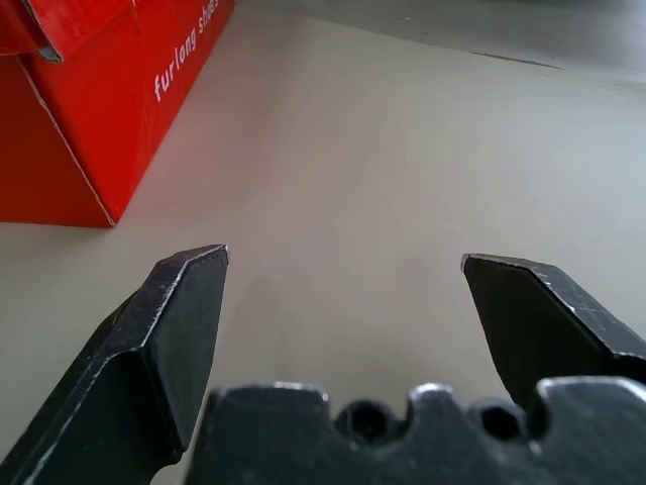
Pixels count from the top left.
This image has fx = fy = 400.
camera-to-pixel (46, 19) distance (metres) = 0.093
3D distance between pixel (204, 288) and pixel (266, 196) (metres) = 0.084
more distant: pixel (545, 275) or pixel (318, 298) = pixel (318, 298)
distance camera to pixel (44, 217) (metres) = 0.144
pixel (266, 196) depth from viewpoint (metres) = 0.162
depth reading for pixel (204, 288) (metres) = 0.083
